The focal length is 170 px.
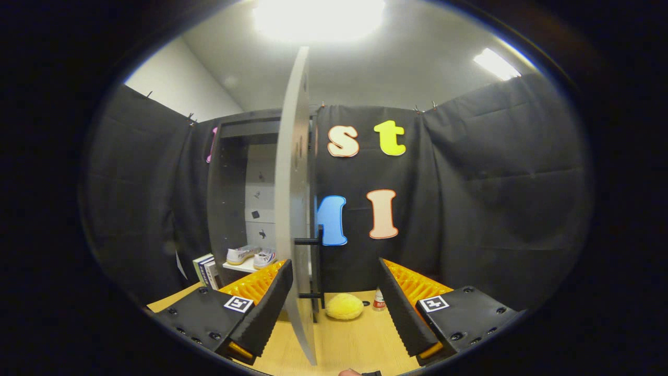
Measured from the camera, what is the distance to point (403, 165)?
852 mm

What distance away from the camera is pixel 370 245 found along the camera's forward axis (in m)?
0.80

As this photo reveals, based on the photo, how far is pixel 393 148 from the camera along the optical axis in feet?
2.86

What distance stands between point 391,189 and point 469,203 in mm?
433

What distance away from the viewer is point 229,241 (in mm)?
568

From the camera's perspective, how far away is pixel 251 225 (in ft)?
2.47

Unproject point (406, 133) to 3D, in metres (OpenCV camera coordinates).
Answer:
(0.391, -0.406, 0.875)

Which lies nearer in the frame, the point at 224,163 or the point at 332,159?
the point at 224,163

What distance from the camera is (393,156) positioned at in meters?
0.85

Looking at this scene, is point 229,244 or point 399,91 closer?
point 229,244

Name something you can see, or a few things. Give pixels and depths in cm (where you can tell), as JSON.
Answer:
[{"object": "door", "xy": [293, 209]}, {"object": "shoe cabinet", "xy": [229, 209], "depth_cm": 60.8}]

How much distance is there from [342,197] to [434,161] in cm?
57.2

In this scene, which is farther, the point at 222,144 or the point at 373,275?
the point at 373,275

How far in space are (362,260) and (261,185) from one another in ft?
2.17

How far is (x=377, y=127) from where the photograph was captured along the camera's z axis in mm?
874

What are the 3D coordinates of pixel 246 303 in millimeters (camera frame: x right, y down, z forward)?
(-51, 70, 66)

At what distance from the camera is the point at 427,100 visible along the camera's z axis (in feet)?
5.07

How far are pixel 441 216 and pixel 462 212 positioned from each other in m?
0.12
